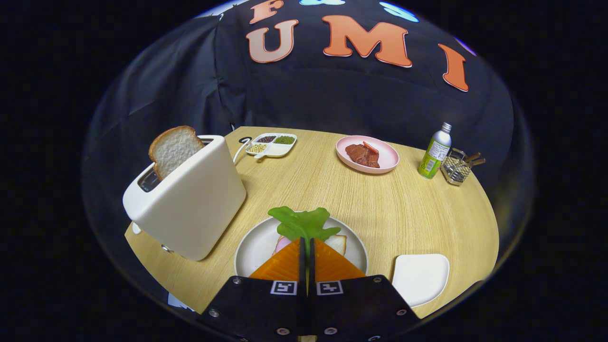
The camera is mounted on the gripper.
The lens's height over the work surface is 26.5 cm.
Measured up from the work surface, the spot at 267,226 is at 2.0 cm.
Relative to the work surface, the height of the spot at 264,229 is 1.9 cm.
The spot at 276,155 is 1.6 cm above the work surface.
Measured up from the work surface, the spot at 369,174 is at 0.0 cm.
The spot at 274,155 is 1.6 cm above the work surface.
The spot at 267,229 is 1.7 cm above the work surface.
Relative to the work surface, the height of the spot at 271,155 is 1.5 cm.
